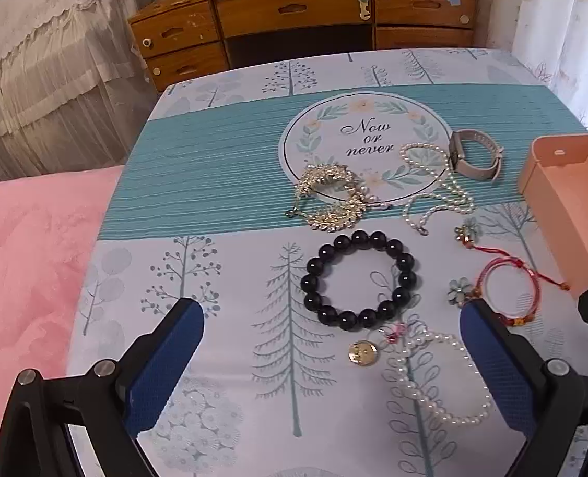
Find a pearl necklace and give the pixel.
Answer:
(443,180)

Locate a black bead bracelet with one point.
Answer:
[361,279]

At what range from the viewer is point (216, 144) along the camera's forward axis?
395 mm

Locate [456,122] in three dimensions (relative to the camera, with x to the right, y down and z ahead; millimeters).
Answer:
(201, -143, 344)

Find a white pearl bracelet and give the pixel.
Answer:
[438, 378]

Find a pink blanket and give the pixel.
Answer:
(1, 273)

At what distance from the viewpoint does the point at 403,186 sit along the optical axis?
0.303m

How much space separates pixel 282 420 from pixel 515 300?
20.7 cm

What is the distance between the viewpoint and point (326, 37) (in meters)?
0.887

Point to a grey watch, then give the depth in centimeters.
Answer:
(477,156), 30.7 centimeters

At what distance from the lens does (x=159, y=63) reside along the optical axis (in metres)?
0.995

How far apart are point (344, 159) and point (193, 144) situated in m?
0.207

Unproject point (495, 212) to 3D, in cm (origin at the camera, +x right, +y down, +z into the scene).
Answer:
(19.4, -2.2, 26.6)

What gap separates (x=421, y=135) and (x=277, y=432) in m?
0.338

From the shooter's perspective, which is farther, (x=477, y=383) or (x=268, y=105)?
(x=268, y=105)

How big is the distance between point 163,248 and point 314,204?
16.3cm

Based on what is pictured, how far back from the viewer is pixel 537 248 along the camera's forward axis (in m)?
0.234

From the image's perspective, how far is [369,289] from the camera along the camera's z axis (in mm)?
253

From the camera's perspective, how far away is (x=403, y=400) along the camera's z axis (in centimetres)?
19.9

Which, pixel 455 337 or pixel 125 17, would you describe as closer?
pixel 455 337

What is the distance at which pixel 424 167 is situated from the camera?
31.0 centimetres

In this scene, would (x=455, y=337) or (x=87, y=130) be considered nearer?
(x=455, y=337)

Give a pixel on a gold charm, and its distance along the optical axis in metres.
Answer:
(362, 353), 0.222 metres
